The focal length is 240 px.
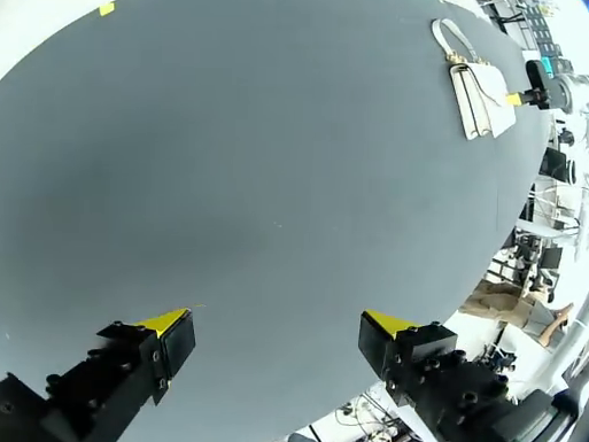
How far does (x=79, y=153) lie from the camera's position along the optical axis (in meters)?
0.144

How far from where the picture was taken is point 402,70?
0.262 metres

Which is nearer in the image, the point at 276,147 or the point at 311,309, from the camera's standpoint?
the point at 276,147

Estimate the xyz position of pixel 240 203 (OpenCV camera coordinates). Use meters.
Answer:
(-0.049, -0.016, 0.216)

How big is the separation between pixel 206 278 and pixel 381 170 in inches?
9.01

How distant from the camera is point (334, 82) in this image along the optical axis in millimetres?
228

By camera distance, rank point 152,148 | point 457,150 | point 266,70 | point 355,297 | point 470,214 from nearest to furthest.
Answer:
point 152,148
point 266,70
point 355,297
point 457,150
point 470,214

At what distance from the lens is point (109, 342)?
5.8cm

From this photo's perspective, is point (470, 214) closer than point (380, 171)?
No

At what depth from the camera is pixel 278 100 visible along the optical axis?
209 mm

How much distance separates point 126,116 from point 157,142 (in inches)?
1.58

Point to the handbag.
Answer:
(477, 88)

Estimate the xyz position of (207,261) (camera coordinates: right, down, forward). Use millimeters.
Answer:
(-81, 37, 214)

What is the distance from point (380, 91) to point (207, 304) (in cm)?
31.2

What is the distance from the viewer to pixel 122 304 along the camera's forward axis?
186 mm

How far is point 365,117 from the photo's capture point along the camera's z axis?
0.825ft

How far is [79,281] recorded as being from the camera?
0.162 m
